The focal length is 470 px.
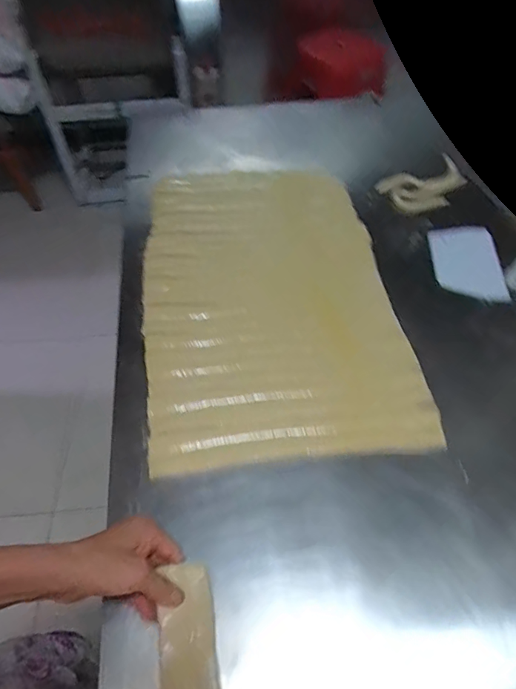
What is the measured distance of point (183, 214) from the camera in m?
0.81

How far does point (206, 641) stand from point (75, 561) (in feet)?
0.48

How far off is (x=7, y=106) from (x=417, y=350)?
202.3cm

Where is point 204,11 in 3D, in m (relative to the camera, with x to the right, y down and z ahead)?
(-0.200, -1.235, 1.730)

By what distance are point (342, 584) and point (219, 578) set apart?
5.11 inches

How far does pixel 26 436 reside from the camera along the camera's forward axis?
178.8 centimetres

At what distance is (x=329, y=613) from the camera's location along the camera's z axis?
0.48 m

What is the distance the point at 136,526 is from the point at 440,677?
0.32m

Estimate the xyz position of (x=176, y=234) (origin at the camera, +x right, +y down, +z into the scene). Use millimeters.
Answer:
(-136, -185, 781)

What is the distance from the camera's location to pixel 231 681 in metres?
0.45

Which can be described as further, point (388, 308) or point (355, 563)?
point (388, 308)

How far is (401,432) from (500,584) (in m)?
0.18

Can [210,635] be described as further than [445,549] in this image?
No

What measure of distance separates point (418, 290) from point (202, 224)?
0.37 metres

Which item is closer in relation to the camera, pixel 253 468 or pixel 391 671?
pixel 391 671

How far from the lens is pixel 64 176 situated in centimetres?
218.7

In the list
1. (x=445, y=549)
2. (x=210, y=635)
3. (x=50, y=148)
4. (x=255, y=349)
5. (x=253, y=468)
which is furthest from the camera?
(x=50, y=148)

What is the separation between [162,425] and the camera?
0.57 metres

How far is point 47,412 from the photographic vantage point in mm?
1812

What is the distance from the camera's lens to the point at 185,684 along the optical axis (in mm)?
413

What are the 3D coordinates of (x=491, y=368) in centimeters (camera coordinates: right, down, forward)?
(32.2, 3.3, 64.3)

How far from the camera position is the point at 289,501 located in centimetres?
53.3

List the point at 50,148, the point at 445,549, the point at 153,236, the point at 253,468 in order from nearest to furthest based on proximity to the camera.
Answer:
the point at 445,549, the point at 253,468, the point at 153,236, the point at 50,148
